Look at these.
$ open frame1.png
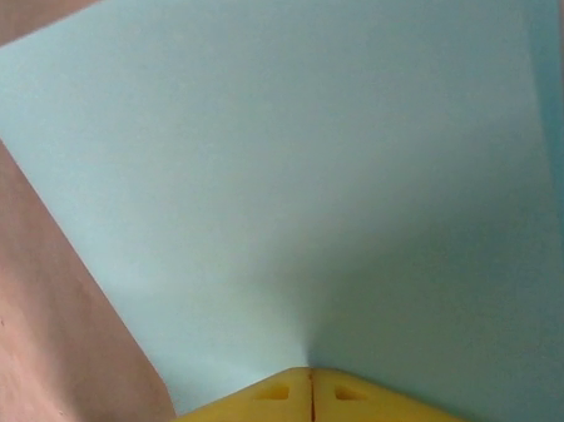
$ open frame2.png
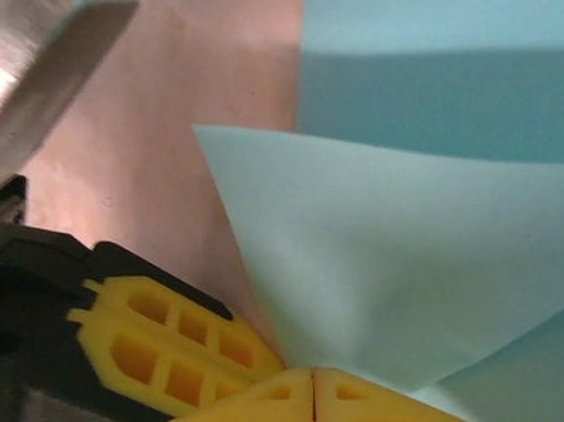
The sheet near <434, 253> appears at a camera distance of 94 mm.
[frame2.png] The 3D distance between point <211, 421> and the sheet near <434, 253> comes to 50 mm.
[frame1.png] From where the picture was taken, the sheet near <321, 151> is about 75 mm away.
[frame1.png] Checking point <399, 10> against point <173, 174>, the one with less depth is point <399, 10>.
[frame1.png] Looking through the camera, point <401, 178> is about 68 mm away.
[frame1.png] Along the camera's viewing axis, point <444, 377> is 73 mm out.
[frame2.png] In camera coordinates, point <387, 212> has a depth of 100 mm.
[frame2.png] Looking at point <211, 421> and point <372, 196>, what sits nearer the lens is point <211, 421>.
